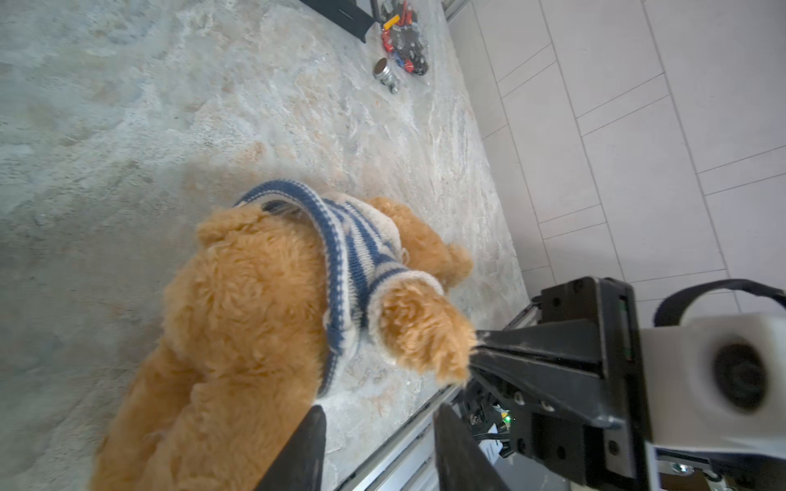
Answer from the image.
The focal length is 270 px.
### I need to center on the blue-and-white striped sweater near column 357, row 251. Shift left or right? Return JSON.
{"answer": "left"}

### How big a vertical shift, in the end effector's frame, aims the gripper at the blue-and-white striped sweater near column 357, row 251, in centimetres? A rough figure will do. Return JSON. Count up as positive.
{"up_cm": 2}

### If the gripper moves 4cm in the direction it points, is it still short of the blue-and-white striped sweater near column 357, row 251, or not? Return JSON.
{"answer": true}

